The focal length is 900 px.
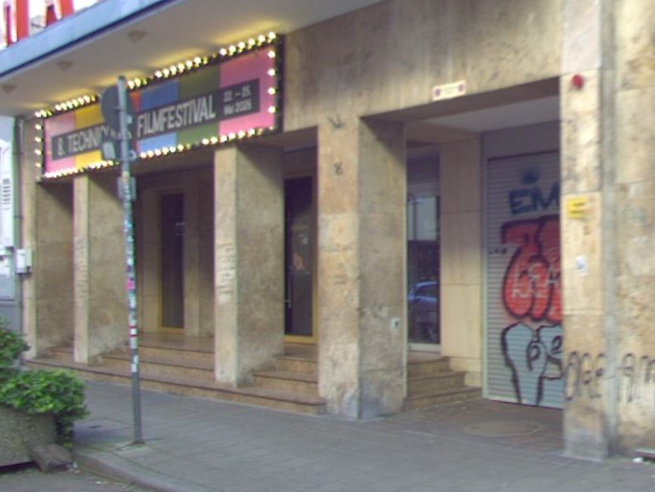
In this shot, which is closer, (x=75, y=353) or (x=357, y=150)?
(x=357, y=150)

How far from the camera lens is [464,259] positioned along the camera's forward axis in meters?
10.2

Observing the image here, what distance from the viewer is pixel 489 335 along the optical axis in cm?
982

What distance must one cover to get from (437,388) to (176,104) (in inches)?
191

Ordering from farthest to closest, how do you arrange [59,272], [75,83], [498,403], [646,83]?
[59,272] > [75,83] > [498,403] > [646,83]

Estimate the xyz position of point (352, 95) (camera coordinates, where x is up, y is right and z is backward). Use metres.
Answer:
(1.44, 0.26, -9.06)

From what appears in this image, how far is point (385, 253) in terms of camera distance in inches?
360

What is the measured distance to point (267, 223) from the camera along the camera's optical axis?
11.1 m

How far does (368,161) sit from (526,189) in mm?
1771

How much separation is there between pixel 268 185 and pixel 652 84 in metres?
5.67

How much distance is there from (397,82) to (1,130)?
10898mm

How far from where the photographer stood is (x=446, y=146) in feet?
34.2

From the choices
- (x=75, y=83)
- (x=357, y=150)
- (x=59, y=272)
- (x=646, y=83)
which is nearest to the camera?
(x=646, y=83)

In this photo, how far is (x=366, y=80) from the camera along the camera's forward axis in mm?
8856

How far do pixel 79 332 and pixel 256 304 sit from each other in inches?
176

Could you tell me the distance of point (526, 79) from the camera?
283 inches

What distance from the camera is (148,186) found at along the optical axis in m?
16.7

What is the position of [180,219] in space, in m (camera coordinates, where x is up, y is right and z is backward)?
(0.46, -2.63, -17.58)

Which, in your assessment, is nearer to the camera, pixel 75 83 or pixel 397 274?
pixel 397 274

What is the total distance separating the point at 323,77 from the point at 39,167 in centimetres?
766

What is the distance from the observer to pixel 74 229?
14590mm

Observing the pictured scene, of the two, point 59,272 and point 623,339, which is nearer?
point 623,339

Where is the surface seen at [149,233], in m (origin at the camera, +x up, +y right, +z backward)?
(0.21, -3.07, -17.06)
